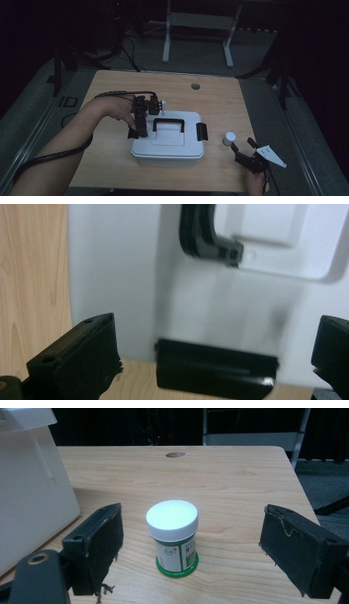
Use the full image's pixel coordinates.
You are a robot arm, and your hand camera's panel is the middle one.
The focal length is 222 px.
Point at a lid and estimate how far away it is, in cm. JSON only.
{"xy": [131, 271], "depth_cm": 11.8}
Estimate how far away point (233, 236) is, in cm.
11.2
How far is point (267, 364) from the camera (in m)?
0.13
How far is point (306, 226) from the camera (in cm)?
11.0
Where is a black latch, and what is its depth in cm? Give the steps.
Location: (215, 370)
Edges: (156, 362), (275, 381)
Size in pixels = sqrt((275 - 156)**2 + (381 - 362)**2) = 121 px
Actual size ~ 6.8 cm
Depth = focal length * actual size / size in pixels = 222 * 6.8 / 121 = 12.5 cm
